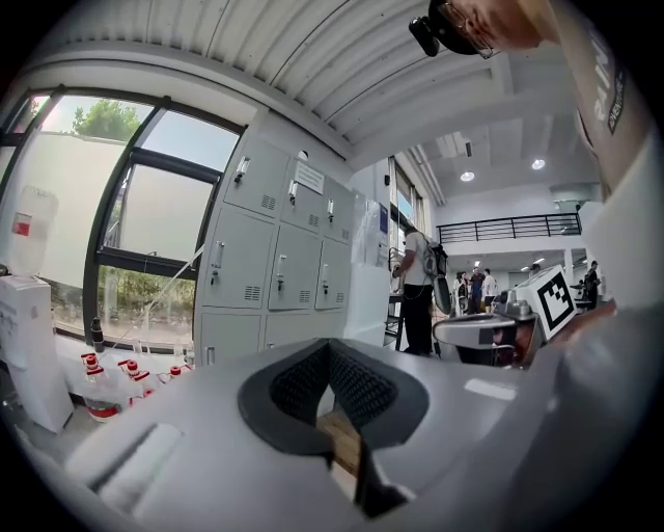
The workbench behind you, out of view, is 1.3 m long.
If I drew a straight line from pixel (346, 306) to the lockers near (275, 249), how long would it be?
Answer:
64.4cm
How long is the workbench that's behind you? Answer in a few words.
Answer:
1.3 m
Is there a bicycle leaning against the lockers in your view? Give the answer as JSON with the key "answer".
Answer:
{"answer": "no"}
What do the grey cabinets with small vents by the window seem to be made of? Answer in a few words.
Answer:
Painted metal
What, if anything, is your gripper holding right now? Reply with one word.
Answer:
Nothing
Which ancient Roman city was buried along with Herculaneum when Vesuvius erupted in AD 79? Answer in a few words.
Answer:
Pompeii
